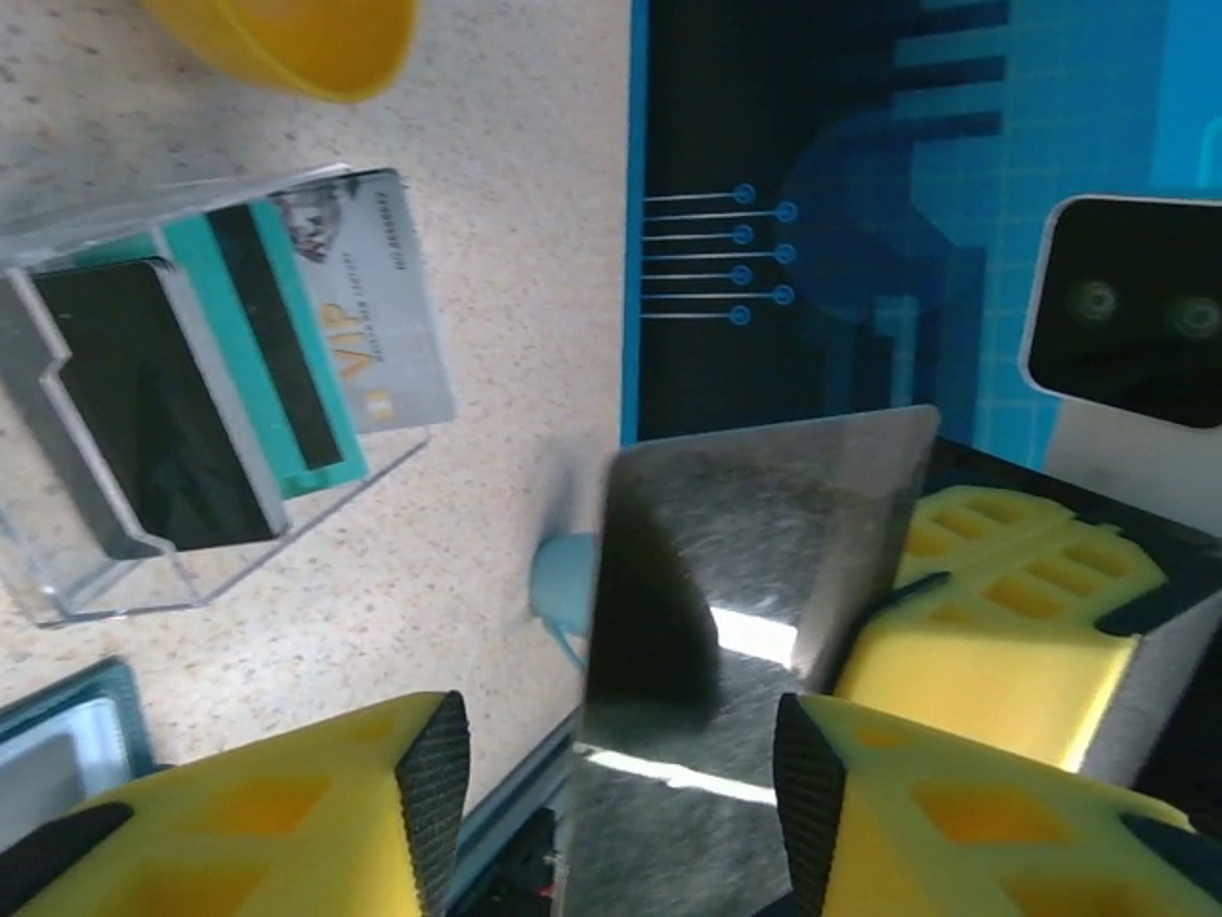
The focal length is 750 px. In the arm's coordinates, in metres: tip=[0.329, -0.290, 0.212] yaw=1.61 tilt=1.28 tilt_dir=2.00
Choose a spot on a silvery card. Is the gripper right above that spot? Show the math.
Silvery card: at (762, 516)
Spot straight below the gripper: (621, 730)
Offset right in the image ≈ 0.000 m
Offset up in the image ≈ 0.028 m
Image right, in the arm's axes = (cos(yaw), sin(yaw)) = (cos(1.61), sin(1.61)) = (-0.039, 0.999)
Image up, in the arm's axes = (-sin(yaw), cos(yaw)) = (-0.999, -0.039)
Move = offset right × image right + offset up × image up = 0.000 × (-0.039, 0.999) + 0.028 × (-0.999, -0.039) = (-0.028, -0.001) m
New position = tip + move = (0.329, -0.290) + (-0.028, -0.001) = (0.301, -0.291) m
Length of the move = √((-0.028)² + (-0.001)²) = 0.028 m
Lined up (within 0.02 m)? 0.028 ≥ 0.02, so no
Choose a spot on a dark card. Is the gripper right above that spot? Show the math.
Dark card: at (144, 411)
Spot straight below the gripper: (621, 730)
Offset right in the image ≈ 0.062 m (measured parallel to the ground, though from here the point appears left of the landing spot)
Offset up in the image ≈ 0.037 m
Image right, in the arm's axes = (cos(yaw), sin(yaw)) = (cos(1.61), sin(1.61)) = (-0.039, 0.999)
Image up, in the arm's axes = (-sin(yaw), cos(yaw)) = (-0.999, -0.039)
Move = offset right × image right + offset up × image up = 0.062 × (-0.039, 0.999) + 0.037 × (-0.999, -0.039) = (-0.039, 0.060) m
New position = tip + move = (0.329, -0.290) + (-0.039, 0.060) = (0.290, -0.230) m
Length of the move = √((-0.039)² + 0.060²) = 0.072 m
Lined up (within 0.02 m)? 0.072 ≥ 0.02, so no
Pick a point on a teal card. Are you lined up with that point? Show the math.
Teal card: at (233, 314)
Spot straight below the gripper: (621, 730)
Offset right in the image ≈ 0.085 m (measured parallel to the ground, though from here the point appears left of the landing spot)
Offset up in the image ≈ 0.064 m
Image right, in the arm's axes = (cos(yaw), sin(yaw)) = (cos(1.61), sin(1.61)) = (-0.039, 0.999)
Image up, in the arm's axes = (-sin(yaw), cos(yaw)) = (-0.999, -0.039)
Move = offset right × image right + offset up × image up = 0.085 × (-0.039, 0.999) + 0.064 × (-0.999, -0.039) = (-0.067, 0.082) m
New position = tip + move = (0.329, -0.290) + (-0.067, 0.082) = (0.262, -0.208) m
Length of the move = √((-0.067)² + 0.082²) = 0.106 m
Lined up (within 0.02 m)? 0.106 ≥ 0.02, so no
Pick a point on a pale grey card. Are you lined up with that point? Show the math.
Pale grey card: at (392, 268)
Spot straight below the gripper: (621, 730)
Offset right in the image ≈ 0.126 m (measured parallel to the ground, though from here the point appears left of the landing spot)
Offset up in the image ≈ 0.081 m
Image right, in the arm's axes = (cos(yaw), sin(yaw)) = (cos(1.61), sin(1.61)) = (-0.039, 0.999)
Image up, in the arm's axes = (-sin(yaw), cos(yaw)) = (-0.999, -0.039)
Move = offset right × image right + offset up × image up = 0.126 × (-0.039, 0.999) + 0.081 × (-0.999, -0.039) = (-0.086, 0.123) m
New position = tip + move = (0.329, -0.290) + (-0.086, 0.123) = (0.243, -0.167) m
Length of the move = √((-0.086)² + 0.123²) = 0.150 m
Lined up (within 0.02 m)? 0.150 ≥ 0.02, so no
